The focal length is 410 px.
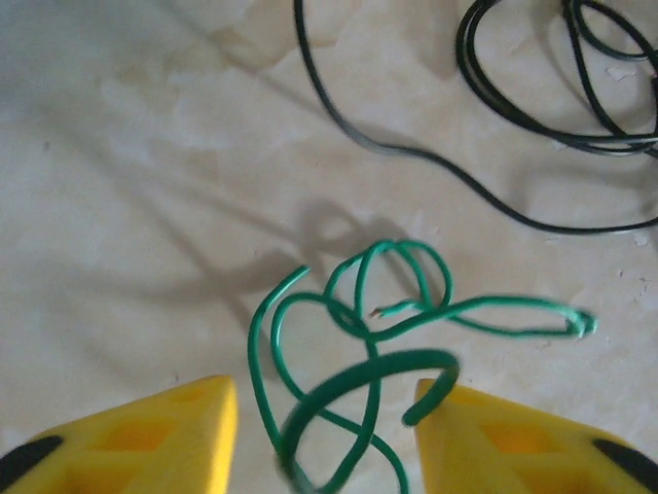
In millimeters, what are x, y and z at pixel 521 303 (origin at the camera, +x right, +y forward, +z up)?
(77, 156, -20)

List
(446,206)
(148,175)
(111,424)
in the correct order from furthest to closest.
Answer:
(446,206) > (148,175) > (111,424)

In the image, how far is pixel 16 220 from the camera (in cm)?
12.2

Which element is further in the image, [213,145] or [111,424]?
[213,145]

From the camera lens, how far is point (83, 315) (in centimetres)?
12.2

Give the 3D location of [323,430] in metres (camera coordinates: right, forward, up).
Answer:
(0.000, 0.133, -0.059)

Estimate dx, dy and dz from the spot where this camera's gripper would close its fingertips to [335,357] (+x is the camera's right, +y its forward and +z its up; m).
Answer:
(0.004, 0.044, -0.002)

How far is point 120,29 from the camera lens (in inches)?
5.43

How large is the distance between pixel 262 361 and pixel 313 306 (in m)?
0.025

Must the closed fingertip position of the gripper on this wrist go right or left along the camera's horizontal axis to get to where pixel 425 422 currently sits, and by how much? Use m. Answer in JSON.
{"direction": "right", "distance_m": 0.021}

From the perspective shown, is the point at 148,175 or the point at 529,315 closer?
the point at 148,175

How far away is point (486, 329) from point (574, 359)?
41 mm

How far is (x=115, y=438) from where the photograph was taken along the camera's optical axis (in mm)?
70

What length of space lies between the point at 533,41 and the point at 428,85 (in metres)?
0.060

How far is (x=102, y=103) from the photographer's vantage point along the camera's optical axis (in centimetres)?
13.3

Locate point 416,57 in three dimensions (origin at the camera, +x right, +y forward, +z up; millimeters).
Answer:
(38, 163, 78)

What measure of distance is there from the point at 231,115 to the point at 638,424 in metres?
0.197

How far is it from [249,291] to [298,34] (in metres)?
0.098

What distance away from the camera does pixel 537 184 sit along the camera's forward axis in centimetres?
16.6

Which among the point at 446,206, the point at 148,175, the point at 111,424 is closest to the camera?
the point at 111,424

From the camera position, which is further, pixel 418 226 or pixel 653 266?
pixel 653 266

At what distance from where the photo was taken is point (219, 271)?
0.437 feet

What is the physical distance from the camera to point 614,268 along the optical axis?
0.554 feet

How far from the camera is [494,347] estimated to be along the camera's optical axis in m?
0.151

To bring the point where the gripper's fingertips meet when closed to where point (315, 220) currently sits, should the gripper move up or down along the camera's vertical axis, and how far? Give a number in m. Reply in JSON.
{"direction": "up", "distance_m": 0.045}

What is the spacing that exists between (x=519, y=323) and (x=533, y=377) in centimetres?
2.1

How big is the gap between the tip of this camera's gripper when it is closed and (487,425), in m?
0.037
